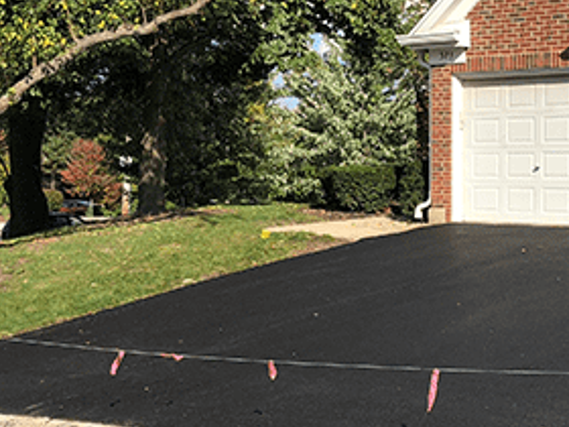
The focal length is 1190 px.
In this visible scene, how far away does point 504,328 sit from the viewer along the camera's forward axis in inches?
476

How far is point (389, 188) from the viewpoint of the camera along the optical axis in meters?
27.1

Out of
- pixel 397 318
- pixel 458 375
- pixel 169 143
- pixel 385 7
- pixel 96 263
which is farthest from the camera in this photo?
pixel 169 143

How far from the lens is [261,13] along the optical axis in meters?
24.4

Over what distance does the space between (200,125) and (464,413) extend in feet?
105

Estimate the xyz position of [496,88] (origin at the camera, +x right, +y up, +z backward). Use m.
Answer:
(3.68, 2.17, -20.52)

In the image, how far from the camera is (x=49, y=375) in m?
12.1

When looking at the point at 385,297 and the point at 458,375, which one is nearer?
the point at 458,375

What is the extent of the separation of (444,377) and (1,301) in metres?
7.71

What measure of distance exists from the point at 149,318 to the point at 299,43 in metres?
11.8

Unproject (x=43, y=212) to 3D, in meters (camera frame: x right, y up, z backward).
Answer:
(-6.30, 0.01, -32.61)

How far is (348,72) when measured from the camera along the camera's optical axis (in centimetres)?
3625

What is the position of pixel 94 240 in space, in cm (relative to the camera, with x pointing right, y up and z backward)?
(-313, -47, -2046)

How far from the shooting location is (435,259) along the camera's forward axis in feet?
54.7

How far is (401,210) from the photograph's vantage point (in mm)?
24518

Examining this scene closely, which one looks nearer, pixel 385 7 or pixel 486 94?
pixel 486 94

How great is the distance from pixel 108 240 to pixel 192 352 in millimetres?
8220

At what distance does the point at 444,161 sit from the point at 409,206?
519 centimetres

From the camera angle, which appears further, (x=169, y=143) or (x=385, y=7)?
(x=169, y=143)

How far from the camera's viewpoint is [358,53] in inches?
1046

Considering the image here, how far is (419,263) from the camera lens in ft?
53.9

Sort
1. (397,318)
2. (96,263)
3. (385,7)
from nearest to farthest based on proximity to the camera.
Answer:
(397,318) → (96,263) → (385,7)

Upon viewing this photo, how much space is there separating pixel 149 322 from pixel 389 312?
2.85 metres
